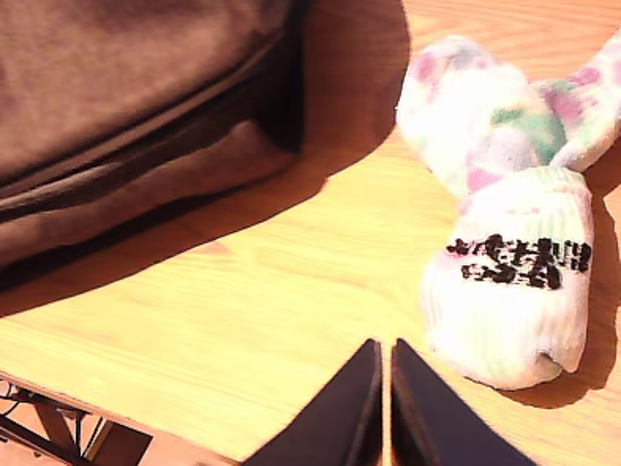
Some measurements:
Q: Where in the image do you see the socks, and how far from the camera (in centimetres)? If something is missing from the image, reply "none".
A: column 514, row 191, 29.7 cm
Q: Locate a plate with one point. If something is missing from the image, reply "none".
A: none
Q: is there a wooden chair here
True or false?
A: False.
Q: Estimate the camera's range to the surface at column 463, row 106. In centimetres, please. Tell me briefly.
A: In this image, the depth of the surface at column 463, row 106 is roughly 34.8 cm.
